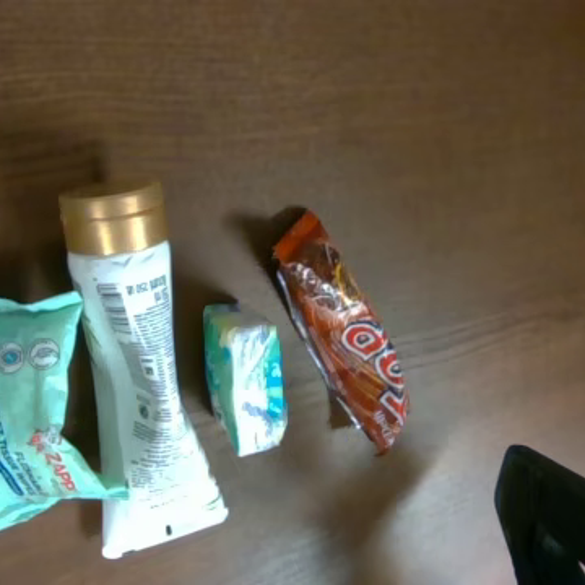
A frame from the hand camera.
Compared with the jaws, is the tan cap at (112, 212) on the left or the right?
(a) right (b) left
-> b
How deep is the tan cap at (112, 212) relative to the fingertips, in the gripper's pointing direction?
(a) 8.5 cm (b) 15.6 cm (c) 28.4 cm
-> b
